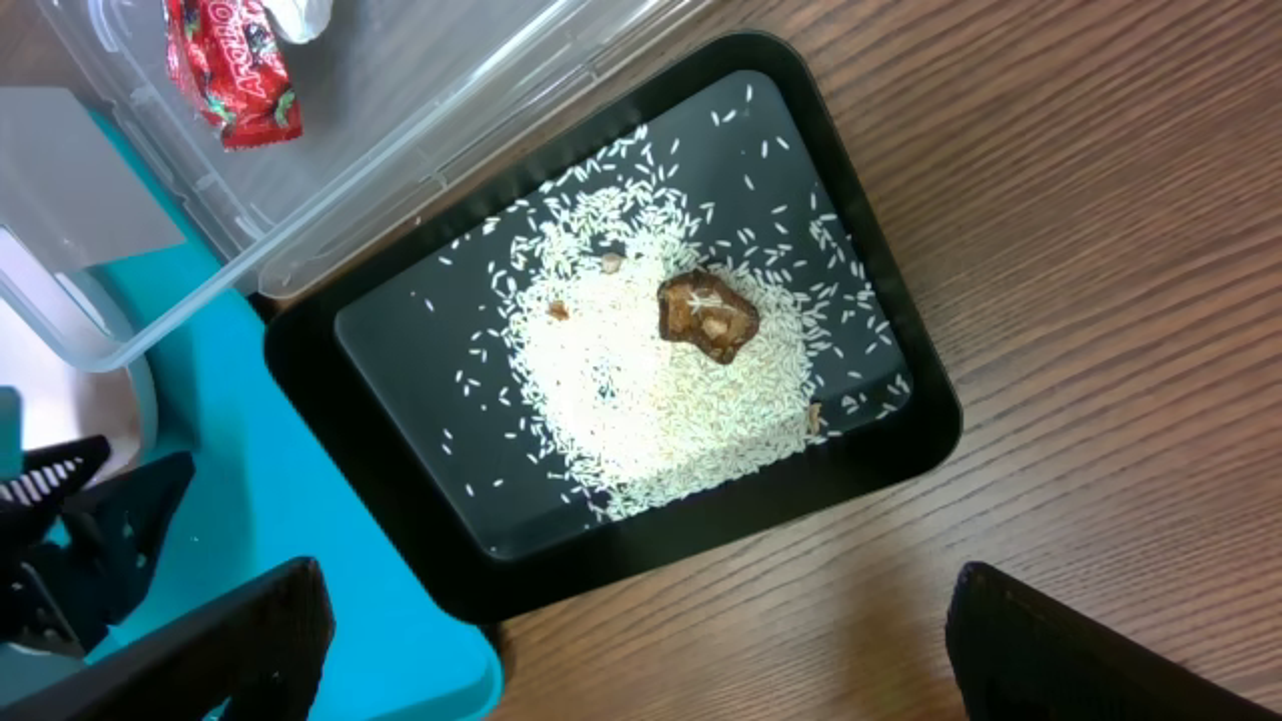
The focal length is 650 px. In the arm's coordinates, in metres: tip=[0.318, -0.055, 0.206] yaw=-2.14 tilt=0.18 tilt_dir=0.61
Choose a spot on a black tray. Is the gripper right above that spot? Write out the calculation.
Black tray: at (894, 459)
Spot straight below the gripper: (713, 279)
Error right in the image: about 0.083 m
Error up in the image: about -0.076 m
Image right, in the arm's axes = (cos(yaw), sin(yaw)) = (cos(-2.14), sin(-2.14)) = (-0.539, -0.842)
Image up, in the arm's axes = (-sin(yaw), cos(yaw)) = (0.842, -0.539)
Move = error right * image right + error up * image up = 0.083 * (-0.539, -0.842) + (-0.076) * (0.842, -0.539) = (-0.109, -0.029) m
Goal = tip + move = (0.318, -0.055) + (-0.109, -0.029) = (0.209, -0.084) m
Length of the move = sqrt((-0.109)^2 + (-0.029)^2) = 0.113 m
Lined up (within 0.02 m)? 0.113 >= 0.02, so no
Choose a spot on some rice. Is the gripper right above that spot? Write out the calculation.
Rice: at (642, 381)
Spot straight below the gripper: (713, 279)
Error right in the image: about -0.032 m
Error up in the image: about -0.055 m
Image right, in the arm's axes = (cos(yaw), sin(yaw)) = (cos(-2.14), sin(-2.14)) = (-0.539, -0.842)
Image up, in the arm's axes = (-sin(yaw), cos(yaw)) = (0.842, -0.539)
Move = error right * image right + error up * image up = -0.032 * (-0.539, -0.842) + (-0.055) * (0.842, -0.539) = (-0.029, 0.057) m
Goal = tip + move = (0.318, -0.055) + (-0.029, 0.057) = (0.289, 0.002) m
Length of the move = sqrt((-0.029)^2 + 0.057^2) = 0.064 m
Lined up (within 0.02 m)? 0.064 >= 0.02, so no
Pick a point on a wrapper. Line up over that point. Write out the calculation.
Wrapper: at (229, 73)
Spot straight below the gripper: (713, 279)
Error right in the image: about -0.187 m
Error up in the image: about 0.080 m
Image right, in the arm's axes = (cos(yaw), sin(yaw)) = (cos(-2.14), sin(-2.14)) = (-0.539, -0.842)
Image up, in the arm's axes = (-sin(yaw), cos(yaw)) = (0.842, -0.539)
Move = error right * image right + error up * image up = -0.187 * (-0.539, -0.842) + 0.080 * (0.842, -0.539) = (0.168, 0.114) m
Goal = tip + move = (0.318, -0.055) + (0.168, 0.114) = (0.486, 0.059) m
Length of the move = sqrt(0.168^2 + 0.114^2) = 0.203 m
Lined up already (within 0.02 m)? 0.203 >= 0.02, so no
